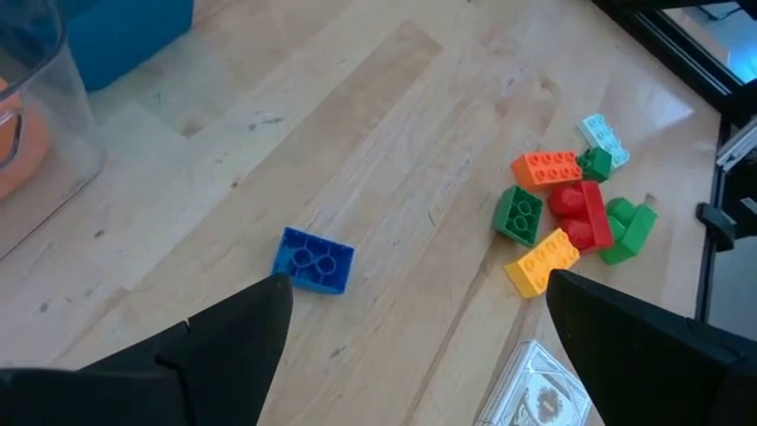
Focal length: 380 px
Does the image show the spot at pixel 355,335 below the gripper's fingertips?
Yes.
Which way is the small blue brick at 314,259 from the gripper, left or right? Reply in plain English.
Left, that's it.
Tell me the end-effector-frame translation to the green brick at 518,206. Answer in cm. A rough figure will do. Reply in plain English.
The fingertips will meet the green brick at 518,206 after a gripper-frame move of 11 centimetres to the right, 5 centimetres down and 21 centimetres forward.
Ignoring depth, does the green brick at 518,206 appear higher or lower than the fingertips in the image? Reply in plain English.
The green brick at 518,206 is higher in the image.
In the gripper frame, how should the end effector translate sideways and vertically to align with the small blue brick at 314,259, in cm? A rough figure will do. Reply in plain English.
Move 5 centimetres to the left and 6 centimetres down.
